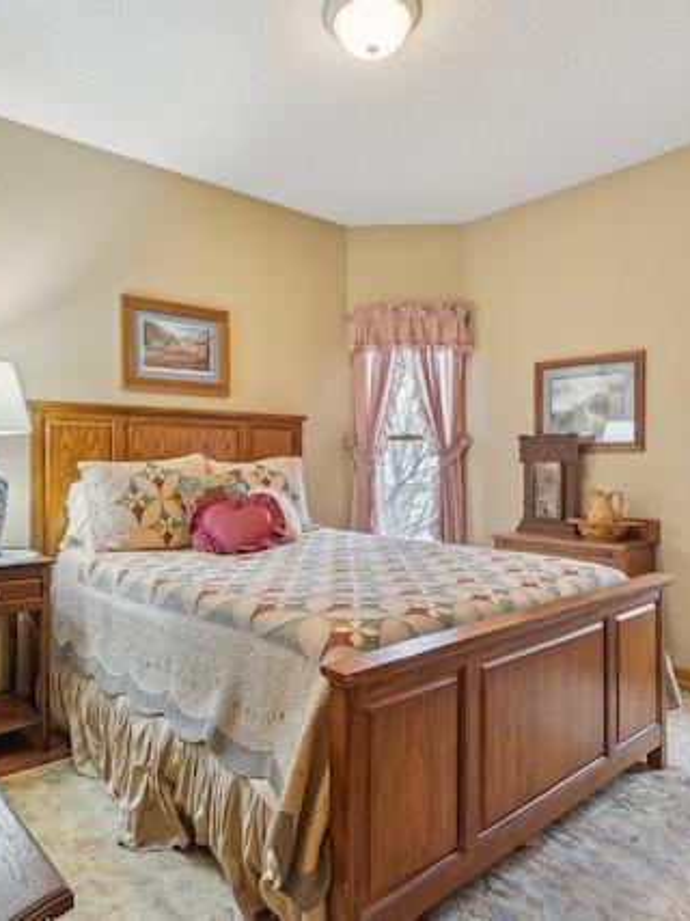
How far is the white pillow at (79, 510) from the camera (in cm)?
307.6
